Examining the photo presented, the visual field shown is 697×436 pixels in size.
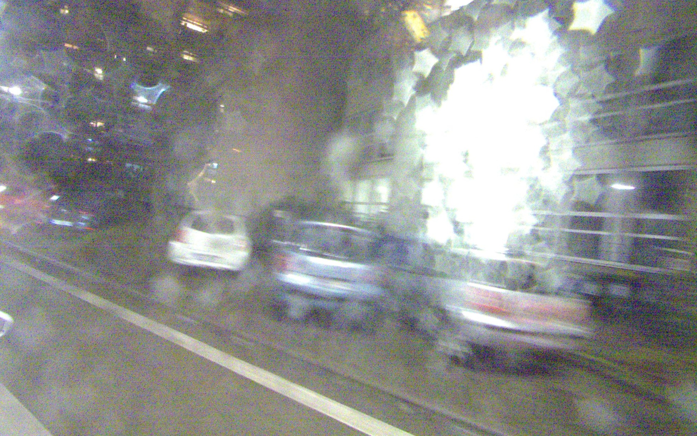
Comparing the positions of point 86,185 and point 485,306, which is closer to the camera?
point 485,306

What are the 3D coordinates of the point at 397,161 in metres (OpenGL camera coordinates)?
(2.35, 3.15, -17.68)

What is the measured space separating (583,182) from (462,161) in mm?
5363

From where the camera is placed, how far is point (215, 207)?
20097mm

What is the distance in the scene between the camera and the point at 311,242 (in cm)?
525

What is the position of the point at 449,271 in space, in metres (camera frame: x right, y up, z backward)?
(1.51, -0.65, -5.46)

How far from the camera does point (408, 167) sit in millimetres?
18081

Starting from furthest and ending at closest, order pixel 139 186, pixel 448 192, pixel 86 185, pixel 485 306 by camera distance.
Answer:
pixel 139 186
pixel 86 185
pixel 448 192
pixel 485 306

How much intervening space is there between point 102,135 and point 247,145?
1247 cm

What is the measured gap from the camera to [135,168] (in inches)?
2611

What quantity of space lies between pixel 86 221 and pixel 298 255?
31.8 feet

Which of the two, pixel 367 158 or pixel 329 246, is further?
pixel 367 158

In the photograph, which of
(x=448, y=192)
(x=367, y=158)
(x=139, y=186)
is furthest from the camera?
(x=139, y=186)

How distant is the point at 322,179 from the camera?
23.5m

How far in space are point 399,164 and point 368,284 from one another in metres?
13.1

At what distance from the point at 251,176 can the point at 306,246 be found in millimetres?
16976

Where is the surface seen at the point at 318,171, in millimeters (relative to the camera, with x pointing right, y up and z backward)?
(-2035, 3514, -23356)

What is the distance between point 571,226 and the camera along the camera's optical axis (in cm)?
1218

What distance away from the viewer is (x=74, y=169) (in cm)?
2461

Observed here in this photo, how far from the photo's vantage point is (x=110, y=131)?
26685mm

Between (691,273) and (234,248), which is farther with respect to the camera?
(234,248)

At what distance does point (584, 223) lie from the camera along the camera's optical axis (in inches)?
467

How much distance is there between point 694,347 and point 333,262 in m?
4.85
